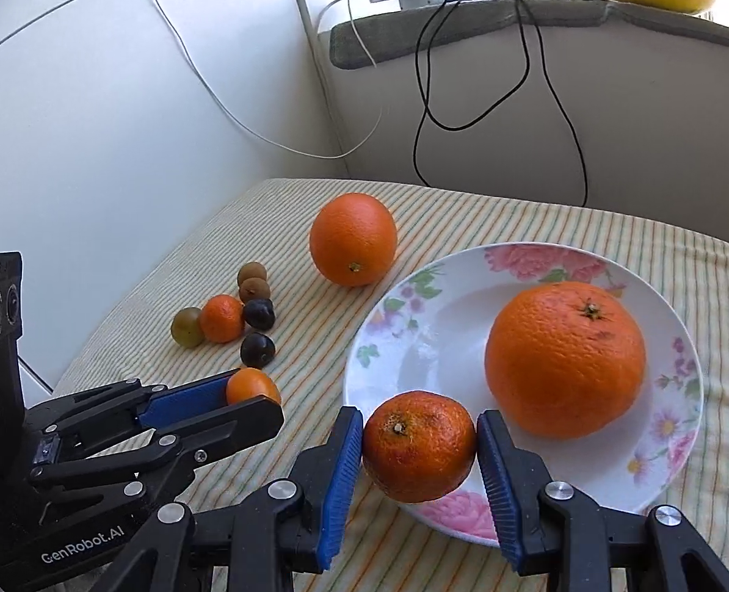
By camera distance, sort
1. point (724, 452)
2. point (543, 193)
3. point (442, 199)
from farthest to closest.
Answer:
point (543, 193), point (442, 199), point (724, 452)

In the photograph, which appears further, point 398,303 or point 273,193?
point 273,193

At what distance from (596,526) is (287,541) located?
6.2 centimetres

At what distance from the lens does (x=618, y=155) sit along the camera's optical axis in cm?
37.3

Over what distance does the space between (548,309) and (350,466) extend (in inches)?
3.94

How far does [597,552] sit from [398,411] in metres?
0.071

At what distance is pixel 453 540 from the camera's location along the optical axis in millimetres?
134

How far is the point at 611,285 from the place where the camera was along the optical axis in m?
0.183

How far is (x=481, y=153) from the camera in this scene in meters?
0.496

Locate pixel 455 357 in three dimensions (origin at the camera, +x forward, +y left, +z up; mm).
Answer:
(203, -50, -34)

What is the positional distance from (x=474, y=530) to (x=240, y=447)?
0.294 feet

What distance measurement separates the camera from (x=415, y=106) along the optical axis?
503 millimetres

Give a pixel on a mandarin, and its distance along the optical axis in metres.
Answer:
(420, 454), 0.098 metres

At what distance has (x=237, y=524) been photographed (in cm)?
6.2

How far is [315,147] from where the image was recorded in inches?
24.16

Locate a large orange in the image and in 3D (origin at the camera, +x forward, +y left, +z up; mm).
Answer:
(565, 358), at (125, -74, -23)

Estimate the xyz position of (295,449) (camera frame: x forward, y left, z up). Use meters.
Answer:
(0.193, 0.040, -0.083)

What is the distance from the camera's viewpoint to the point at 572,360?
0.405ft

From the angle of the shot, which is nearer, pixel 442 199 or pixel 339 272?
pixel 339 272
